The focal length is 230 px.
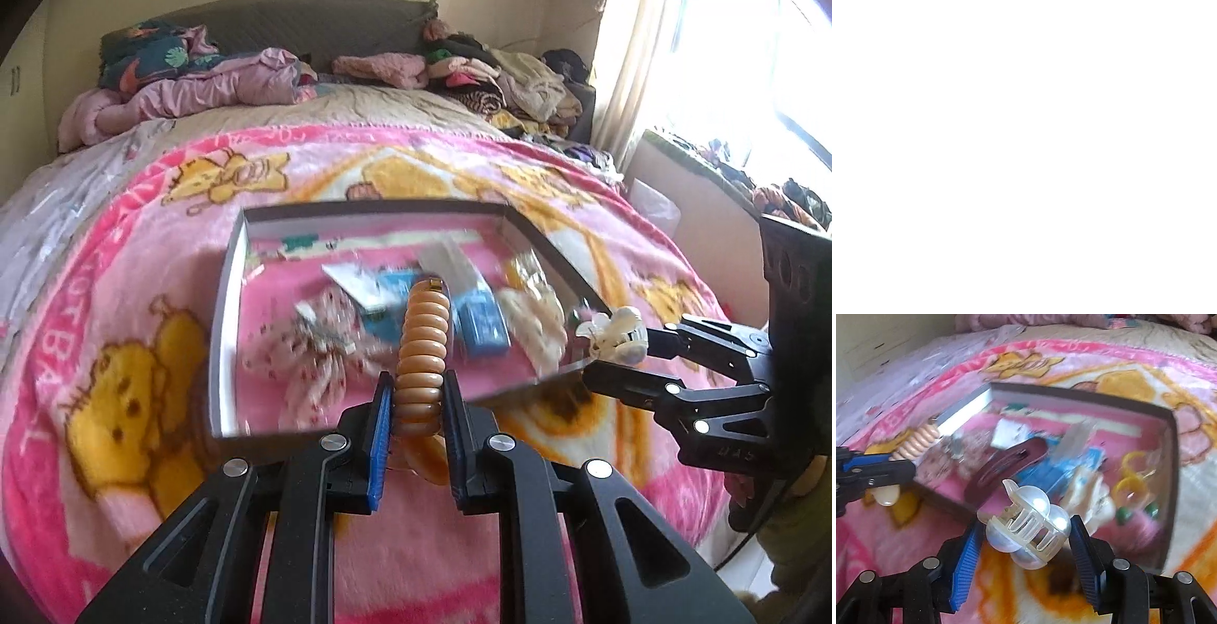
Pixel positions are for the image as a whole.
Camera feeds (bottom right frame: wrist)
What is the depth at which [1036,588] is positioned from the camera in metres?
0.163

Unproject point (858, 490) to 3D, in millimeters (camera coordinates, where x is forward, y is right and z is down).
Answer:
(116, -110, 15)

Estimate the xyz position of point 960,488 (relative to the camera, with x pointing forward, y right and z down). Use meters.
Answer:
(0.241, -0.073, 0.021)

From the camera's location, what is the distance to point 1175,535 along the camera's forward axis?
0.165 metres

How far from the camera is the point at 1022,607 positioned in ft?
0.502

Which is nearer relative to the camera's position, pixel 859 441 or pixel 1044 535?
pixel 1044 535

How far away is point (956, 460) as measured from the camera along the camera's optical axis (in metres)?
0.237

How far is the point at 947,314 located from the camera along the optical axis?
2242mm

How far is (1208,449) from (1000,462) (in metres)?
0.276

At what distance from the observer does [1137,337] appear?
0.784 metres

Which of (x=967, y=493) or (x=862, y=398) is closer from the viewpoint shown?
(x=967, y=493)

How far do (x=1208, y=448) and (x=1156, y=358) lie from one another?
0.415 m

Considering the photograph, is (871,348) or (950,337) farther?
(871,348)

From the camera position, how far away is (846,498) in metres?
0.105

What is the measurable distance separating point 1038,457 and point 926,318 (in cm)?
276.8

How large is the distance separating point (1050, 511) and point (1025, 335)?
1.084 metres

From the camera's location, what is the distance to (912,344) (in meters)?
2.008
